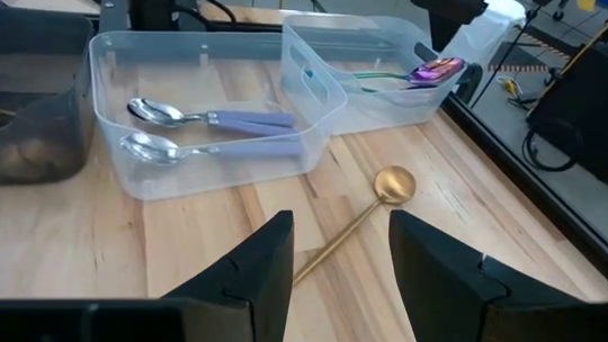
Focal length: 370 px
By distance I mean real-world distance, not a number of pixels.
How far is point (400, 84) away from point (302, 63)? Answer in a sentence.
The segment joining point (400, 84) and point (302, 63) has a length of 0.192 metres.
How far is point (333, 38) away from point (377, 219)? Answer in a sentence.
The segment joining point (333, 38) and point (377, 219) has a length of 0.285 metres.
How far is point (176, 54) away from point (497, 102)? Answer in a sentence.
The segment joining point (176, 54) and point (497, 102) has a length of 2.476 metres.
Report the depth value at point (483, 96). Tell me briefly.
Along the camera's viewing axis, point (483, 96) is 2.440 metres out.
Is point (333, 38) less than 0.3 metres from the camera?
no
How far from the camera would you say point (302, 63) is? Answer in a sentence.
In this image, the depth of point (302, 63) is roughly 0.390 metres.
